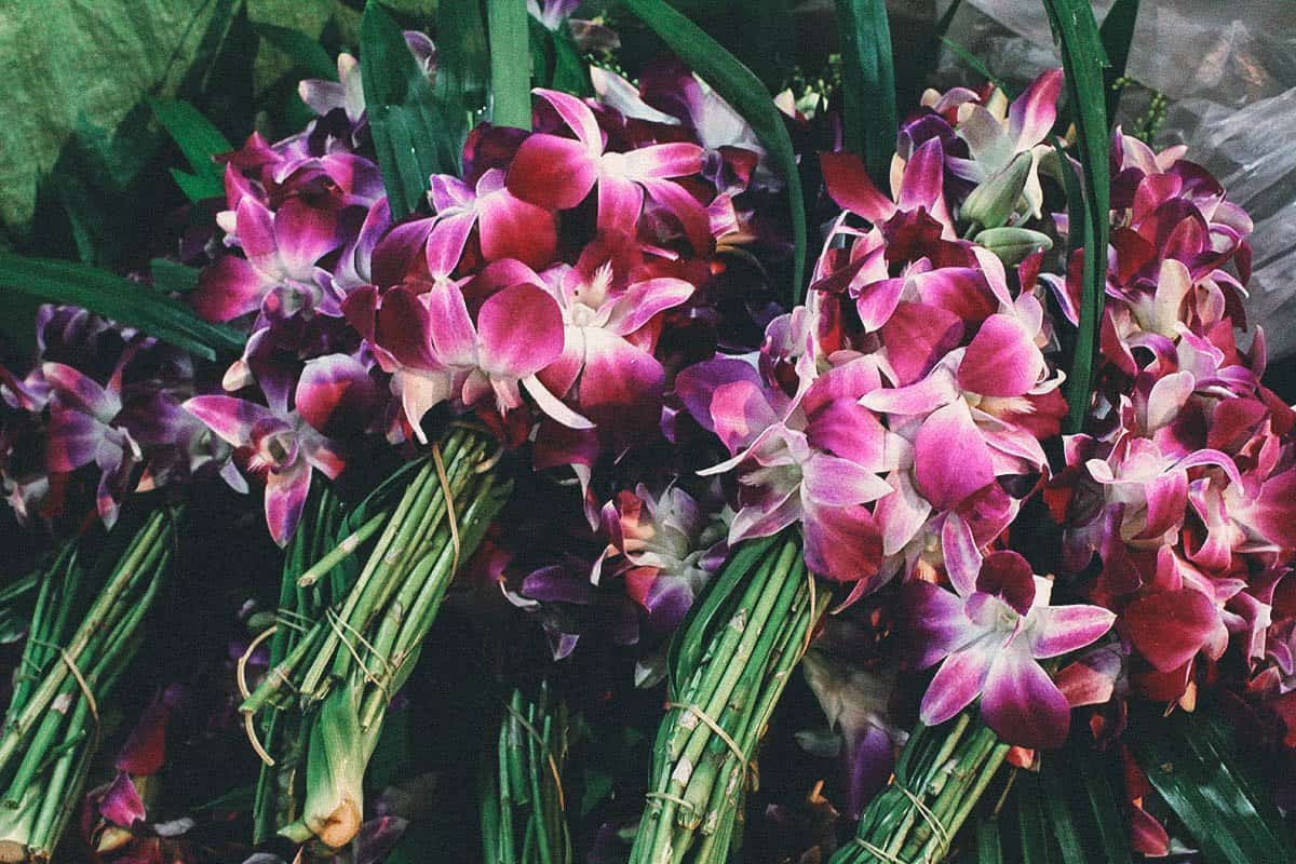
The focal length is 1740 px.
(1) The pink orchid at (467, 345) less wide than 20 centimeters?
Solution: Yes
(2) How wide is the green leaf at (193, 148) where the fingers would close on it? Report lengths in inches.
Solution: 1.0
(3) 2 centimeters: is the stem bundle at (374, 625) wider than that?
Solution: Yes
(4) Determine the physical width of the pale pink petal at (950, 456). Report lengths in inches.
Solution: 1.2
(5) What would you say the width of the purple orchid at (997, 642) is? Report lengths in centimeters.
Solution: 6.1
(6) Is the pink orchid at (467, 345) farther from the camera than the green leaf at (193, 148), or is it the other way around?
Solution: green leaf
